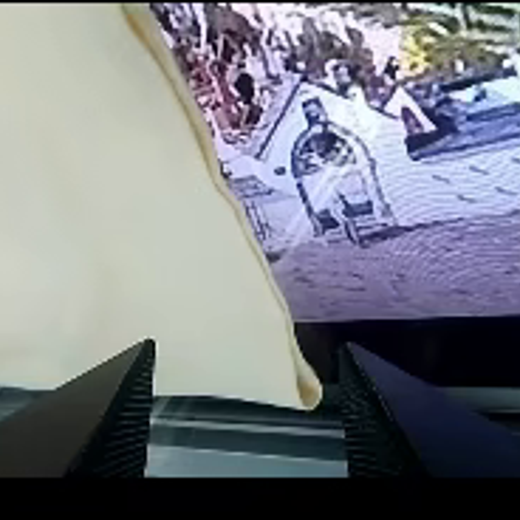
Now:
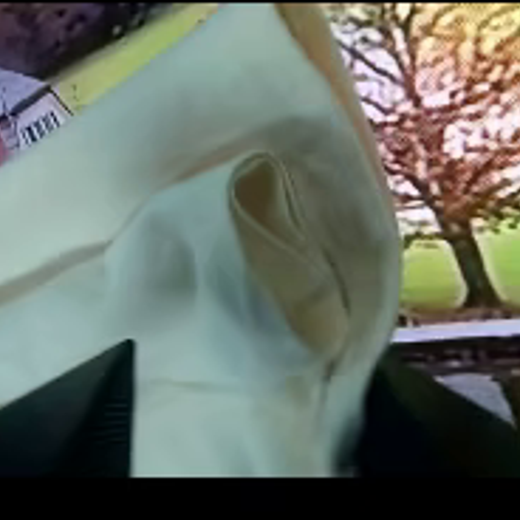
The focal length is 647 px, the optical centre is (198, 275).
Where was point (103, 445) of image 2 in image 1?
on the gripper
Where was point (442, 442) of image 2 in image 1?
on the gripper
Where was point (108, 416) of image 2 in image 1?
on the gripper
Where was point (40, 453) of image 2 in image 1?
on the gripper
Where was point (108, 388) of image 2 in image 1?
on the gripper
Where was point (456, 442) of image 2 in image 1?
on the gripper
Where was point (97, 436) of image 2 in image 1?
on the gripper
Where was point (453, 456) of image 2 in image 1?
on the gripper
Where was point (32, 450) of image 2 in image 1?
on the gripper
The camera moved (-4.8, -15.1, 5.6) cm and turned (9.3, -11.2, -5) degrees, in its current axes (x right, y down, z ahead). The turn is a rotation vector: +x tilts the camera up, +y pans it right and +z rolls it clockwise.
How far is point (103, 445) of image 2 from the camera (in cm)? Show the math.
Same point in image 1: it moves with the camera, so can't triangulate
Depth by eye ~ 14.9 cm
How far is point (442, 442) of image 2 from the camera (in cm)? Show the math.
Same point in image 1: it moves with the camera, so can't triangulate
Depth by eye ~ 12.7 cm
